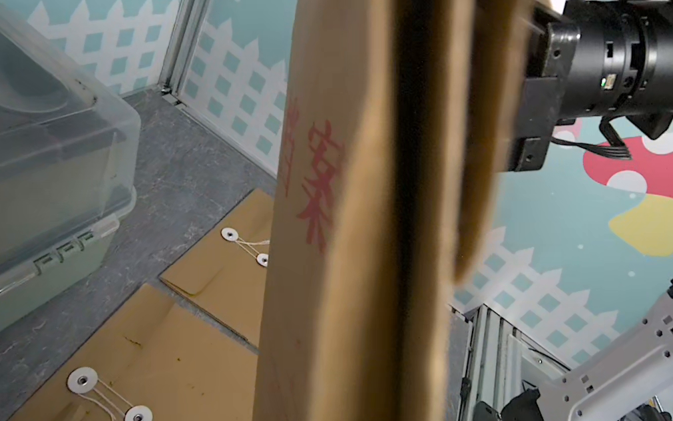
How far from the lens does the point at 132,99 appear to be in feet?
2.60

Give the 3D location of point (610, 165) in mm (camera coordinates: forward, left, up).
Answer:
(658, -429, 66)

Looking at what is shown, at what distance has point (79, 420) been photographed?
44.0cm

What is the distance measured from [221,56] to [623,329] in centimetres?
87.1

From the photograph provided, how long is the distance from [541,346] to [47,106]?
0.84m

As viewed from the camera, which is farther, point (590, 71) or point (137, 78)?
point (137, 78)

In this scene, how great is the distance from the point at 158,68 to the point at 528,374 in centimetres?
85.1

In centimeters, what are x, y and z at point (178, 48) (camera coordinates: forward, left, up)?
(85.1, 29.0, 28.6)

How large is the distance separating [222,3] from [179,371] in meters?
0.60

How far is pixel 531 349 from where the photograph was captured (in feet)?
2.70

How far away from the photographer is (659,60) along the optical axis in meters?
0.19

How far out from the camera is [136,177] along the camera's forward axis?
2.219 ft

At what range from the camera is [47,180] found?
37.4 centimetres

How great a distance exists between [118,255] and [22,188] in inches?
8.99

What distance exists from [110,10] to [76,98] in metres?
0.35

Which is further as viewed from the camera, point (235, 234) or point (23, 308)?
point (235, 234)

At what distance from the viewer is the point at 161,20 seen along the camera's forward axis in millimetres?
788

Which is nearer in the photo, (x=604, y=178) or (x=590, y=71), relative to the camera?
(x=590, y=71)

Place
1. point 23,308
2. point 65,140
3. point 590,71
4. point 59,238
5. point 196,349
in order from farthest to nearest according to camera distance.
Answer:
point 196,349 > point 23,308 > point 59,238 > point 65,140 > point 590,71

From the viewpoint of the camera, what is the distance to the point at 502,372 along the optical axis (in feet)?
2.43

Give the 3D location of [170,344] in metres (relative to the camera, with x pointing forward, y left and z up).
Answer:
(0.527, 0.181, -0.138)

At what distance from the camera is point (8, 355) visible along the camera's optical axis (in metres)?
0.45

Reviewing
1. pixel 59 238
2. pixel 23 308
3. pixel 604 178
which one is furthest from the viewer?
pixel 604 178
